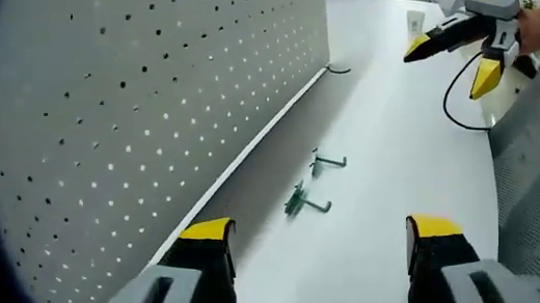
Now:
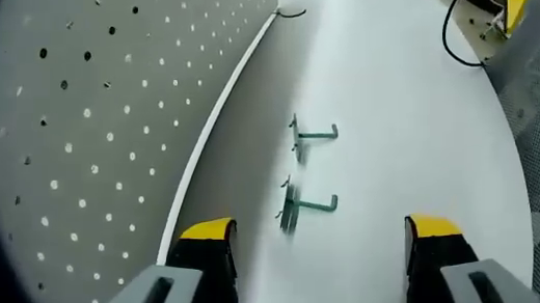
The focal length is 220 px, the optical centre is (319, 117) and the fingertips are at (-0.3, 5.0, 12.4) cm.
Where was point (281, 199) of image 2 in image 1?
[291, 193]
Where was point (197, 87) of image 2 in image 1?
[244, 122]
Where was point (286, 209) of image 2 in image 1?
[293, 200]
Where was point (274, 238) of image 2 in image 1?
[280, 219]
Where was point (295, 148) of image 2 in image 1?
[312, 166]
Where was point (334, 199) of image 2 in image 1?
[329, 204]
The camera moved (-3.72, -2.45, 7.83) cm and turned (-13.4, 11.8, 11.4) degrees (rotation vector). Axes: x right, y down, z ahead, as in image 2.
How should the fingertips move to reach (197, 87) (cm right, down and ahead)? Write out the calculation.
Same point in image 1: (244, 122)
Lens distortion: too large to triangulate
Estimated depth ≈ 19.8 cm
Right of the camera ≈ -12.3 cm
Down from the camera ≈ -3.1 cm
Offset = (right, down, depth) - fingertips = (-12.3, -3.1, 19.8) - (-0.3, 5.0, 12.4) = (-12.0, -8.1, 7.4) cm
Between the fingers? no
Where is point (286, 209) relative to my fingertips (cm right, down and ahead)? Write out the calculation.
Same point in image 1: (293, 200)
Lens distortion: small
Without the rotation = (293, 200) rotated by (13.4, -11.8, -11.4) degrees = (260, 155)
Disparity in y = 155 - 209 = -54 px
Pixels from centre = 155 - 117 = 38 px
Depth = (focal length × move down - pixels from centre × move ahead) / disparity = (220 × (-2.45) - 38 × 7.83) / (-54) = (-539 - 297.54) / (-54) = -836.54 / (-54) = 15.5 cm
Right of the camera ≈ -2.5 cm
Down from the camera ≈ 6.9 cm
Offset = (right, down, depth) - fingertips = (-2.5, 6.9, 15.5) - (-0.3, 5.0, 12.4) = (-2.2, 1.9, 3.1) cm
Between the fingers? no
